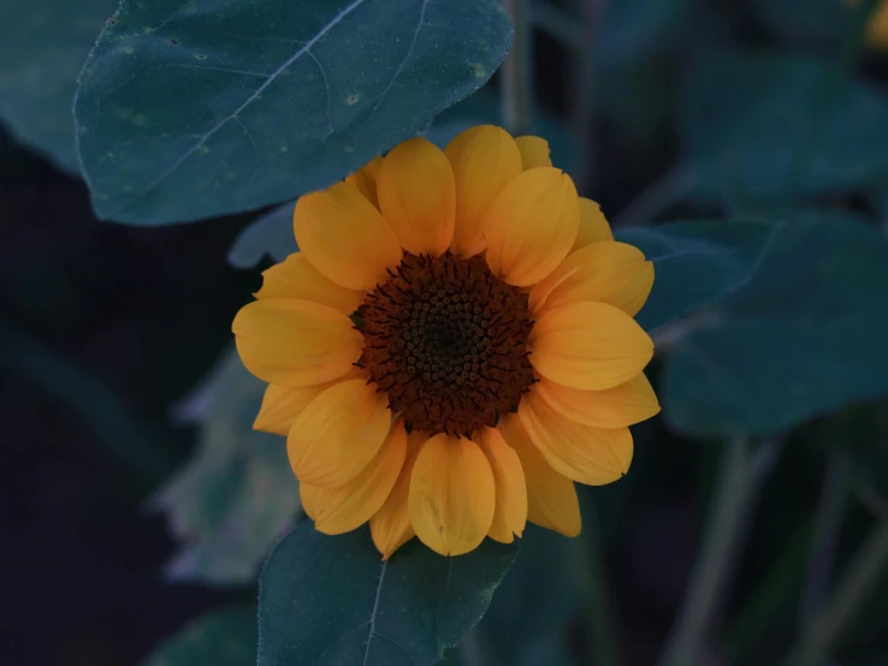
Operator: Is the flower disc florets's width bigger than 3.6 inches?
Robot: nope
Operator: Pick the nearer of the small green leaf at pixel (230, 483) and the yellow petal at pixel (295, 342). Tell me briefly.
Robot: The closer one is the yellow petal.
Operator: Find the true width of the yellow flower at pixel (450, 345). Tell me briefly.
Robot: Around 4.5 inches, I'd say.
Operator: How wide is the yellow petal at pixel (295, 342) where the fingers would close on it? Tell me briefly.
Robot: Probably around 0.9 inches.
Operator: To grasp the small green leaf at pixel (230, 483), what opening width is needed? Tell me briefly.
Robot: Looks like 1.9 inches.
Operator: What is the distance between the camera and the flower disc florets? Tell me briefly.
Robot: 14.8 inches or so.
